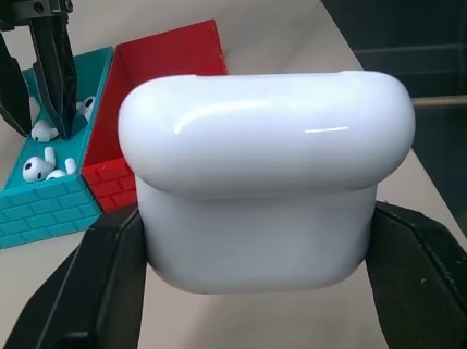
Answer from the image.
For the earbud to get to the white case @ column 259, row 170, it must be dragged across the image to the right.
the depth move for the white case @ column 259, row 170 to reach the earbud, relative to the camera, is farther
